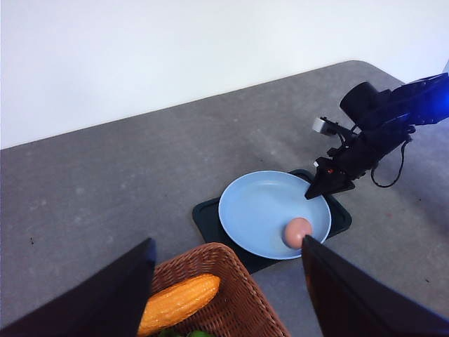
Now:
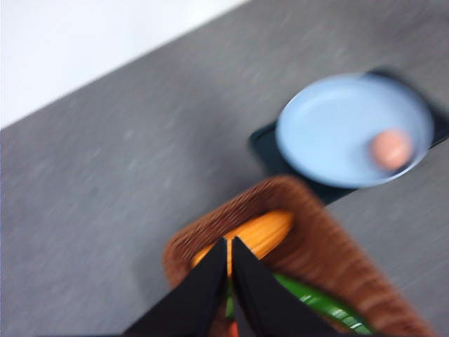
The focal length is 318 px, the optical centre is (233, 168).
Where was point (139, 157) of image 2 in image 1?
[87, 212]
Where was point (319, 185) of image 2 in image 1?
[247, 256]
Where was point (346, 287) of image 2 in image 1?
out of view
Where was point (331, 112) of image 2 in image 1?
[263, 197]
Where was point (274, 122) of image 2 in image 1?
[217, 198]
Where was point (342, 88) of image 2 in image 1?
[272, 179]
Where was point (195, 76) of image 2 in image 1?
[153, 150]
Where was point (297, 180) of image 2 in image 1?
[229, 249]
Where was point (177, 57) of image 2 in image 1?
[140, 131]
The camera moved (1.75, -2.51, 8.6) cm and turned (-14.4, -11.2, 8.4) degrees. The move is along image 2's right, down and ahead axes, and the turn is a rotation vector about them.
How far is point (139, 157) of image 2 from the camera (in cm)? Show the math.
Same point in image 1: (87, 212)
Lens distortion: small
Without the rotation = (87, 212) rotated by (14.4, 11.2, -8.4) degrees = (160, 146)
Shift in x = 160 − 139 = 21 px
Pixels from centre = 160 − 233 = -73 px
Depth = (focal length × move right − pixels from centre × move ahead) ÷ shift = (318 × 1.75 − (-73) × 8.6) ÷ 21 = (556.5 − (-627.8)) ÷ 21 = 1184.3 ÷ 21 = 56.4 cm
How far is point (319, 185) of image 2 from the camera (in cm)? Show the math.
Same point in image 1: (247, 256)
Lens distortion: small
Without the rotation = (247, 256) rotated by (14.4, 11.2, -8.4) degrees = (316, 168)
Shift in y = 168 − 185 = -17 px
Pixels from centre = 168 − 168 = 0 px
Depth = (focal length × move down − pixels from centre × move ahead) ÷ shift = (318 × (-2.51) − 0 × 8.6) ÷ (-17) = (-798.18 − 0) ÷ (-17) = -798.18 ÷ (-17) = 47.0 cm
